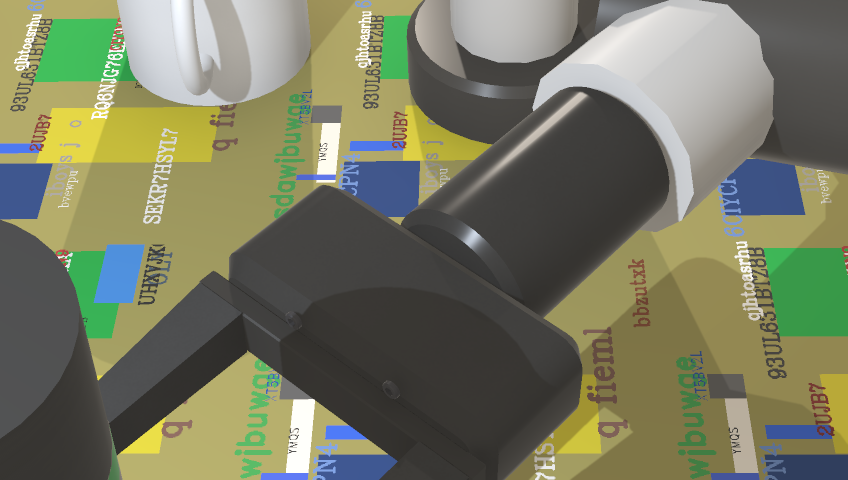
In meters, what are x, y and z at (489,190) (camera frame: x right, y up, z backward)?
(0.018, 0.013, -0.433)

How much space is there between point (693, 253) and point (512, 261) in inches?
11.16

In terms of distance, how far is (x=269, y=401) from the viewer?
639 millimetres

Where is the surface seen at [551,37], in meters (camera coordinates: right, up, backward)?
(0.058, 0.091, -0.729)

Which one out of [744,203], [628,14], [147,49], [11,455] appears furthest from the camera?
[147,49]

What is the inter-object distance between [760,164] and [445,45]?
0.504 feet

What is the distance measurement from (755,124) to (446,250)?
108 mm

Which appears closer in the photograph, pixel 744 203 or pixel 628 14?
pixel 628 14

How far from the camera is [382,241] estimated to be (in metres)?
0.431

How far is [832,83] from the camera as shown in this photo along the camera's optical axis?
472mm

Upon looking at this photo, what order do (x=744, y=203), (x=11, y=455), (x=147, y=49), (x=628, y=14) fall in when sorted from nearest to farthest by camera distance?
(x=11, y=455) < (x=628, y=14) < (x=744, y=203) < (x=147, y=49)

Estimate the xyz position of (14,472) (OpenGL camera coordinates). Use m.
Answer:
(-0.069, -0.039, -0.273)

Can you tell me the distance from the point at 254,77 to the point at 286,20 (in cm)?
3.1

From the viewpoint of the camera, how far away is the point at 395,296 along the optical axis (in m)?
0.418

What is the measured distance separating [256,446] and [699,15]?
255 millimetres

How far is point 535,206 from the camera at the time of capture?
17.00 inches

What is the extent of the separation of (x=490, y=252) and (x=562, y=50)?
332 millimetres

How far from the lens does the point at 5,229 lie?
29.7 centimetres

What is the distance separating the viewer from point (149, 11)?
29.19 inches

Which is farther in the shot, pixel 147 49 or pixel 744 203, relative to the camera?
pixel 147 49

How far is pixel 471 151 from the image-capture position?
0.743 m

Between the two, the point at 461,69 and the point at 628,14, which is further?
the point at 461,69

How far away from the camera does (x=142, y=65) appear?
773mm
